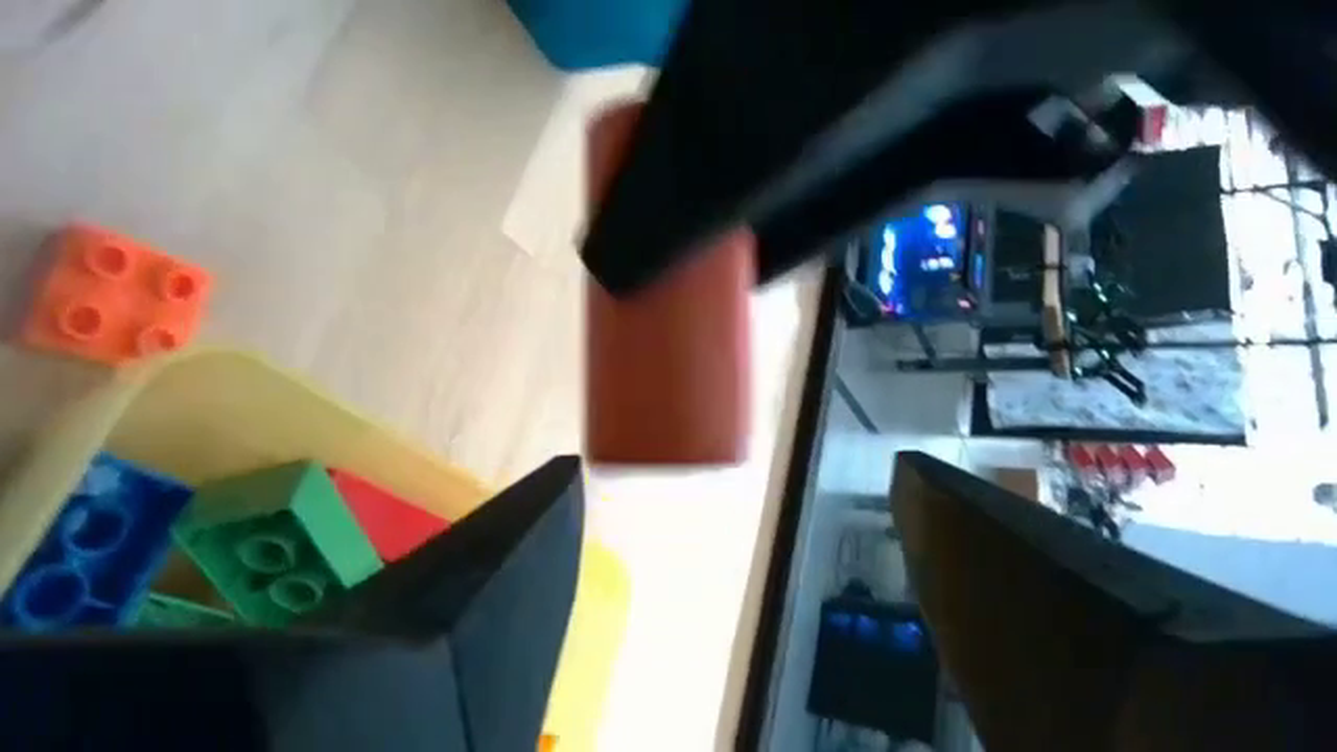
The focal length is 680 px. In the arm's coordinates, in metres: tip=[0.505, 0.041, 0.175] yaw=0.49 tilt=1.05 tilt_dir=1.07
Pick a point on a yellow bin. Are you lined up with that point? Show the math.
Yellow bin: at (314, 408)
Going straight down, the gripper lands at: (329, 483)
Offset right in the image ≈ 0.004 m
Offset up in the image ≈ 0.020 m
Image right, in the arm's axes = (cos(yaw), sin(yaw)) = (cos(0.49), sin(0.49)) = (0.882, 0.471)
Image up, in the arm's axes = (-sin(yaw), cos(yaw)) = (-0.471, 0.882)
Move = offset right · image right + offset up · image up = 0.004 · (0.882, 0.471) + 0.020 · (-0.471, 0.882) = (-0.006, 0.020) m
New position = tip + move = (0.505, 0.041) + (-0.006, 0.020) = (0.499, 0.061) m
Distance to move = √((-0.006)² + 0.020²) = 0.021 m
Lined up (within 0.02 m)? 0.021 ≥ 0.02, so no
